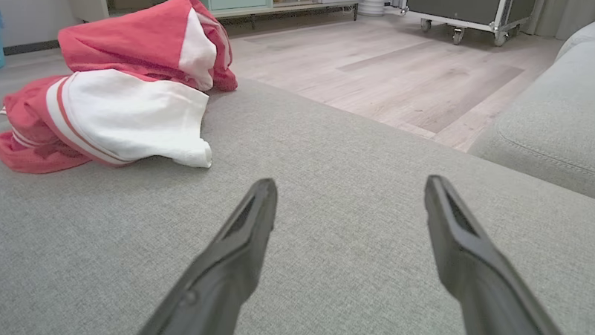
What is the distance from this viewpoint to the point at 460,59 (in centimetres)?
212.1

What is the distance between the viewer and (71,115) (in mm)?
317

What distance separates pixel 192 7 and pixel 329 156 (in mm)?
246

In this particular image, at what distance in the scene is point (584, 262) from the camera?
0.777ft

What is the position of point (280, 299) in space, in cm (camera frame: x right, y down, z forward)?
(-1.0, 7.9, 22.3)

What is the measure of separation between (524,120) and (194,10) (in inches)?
20.05

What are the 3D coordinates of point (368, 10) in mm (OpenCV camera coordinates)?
(626, -1402, 3171)

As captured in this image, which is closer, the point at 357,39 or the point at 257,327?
the point at 257,327

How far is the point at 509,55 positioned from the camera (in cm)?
225.9

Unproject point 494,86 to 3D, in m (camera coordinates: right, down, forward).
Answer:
(0.994, -0.411, 1.734)

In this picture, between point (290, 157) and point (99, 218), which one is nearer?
point (99, 218)

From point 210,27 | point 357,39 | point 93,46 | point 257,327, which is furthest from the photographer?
point 357,39

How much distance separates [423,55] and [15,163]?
2176 mm

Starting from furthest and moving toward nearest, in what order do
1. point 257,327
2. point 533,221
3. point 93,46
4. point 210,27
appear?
point 210,27 → point 93,46 → point 533,221 → point 257,327

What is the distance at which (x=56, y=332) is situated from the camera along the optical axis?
21.8cm

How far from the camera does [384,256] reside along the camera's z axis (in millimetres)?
246

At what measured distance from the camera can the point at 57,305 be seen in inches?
9.16

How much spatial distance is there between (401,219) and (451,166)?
10.9 centimetres

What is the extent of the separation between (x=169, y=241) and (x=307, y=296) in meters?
0.108

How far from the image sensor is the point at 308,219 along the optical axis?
0.924 feet

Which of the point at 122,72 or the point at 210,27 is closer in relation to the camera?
the point at 122,72

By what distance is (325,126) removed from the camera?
0.427 metres

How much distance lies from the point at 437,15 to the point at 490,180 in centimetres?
251.0
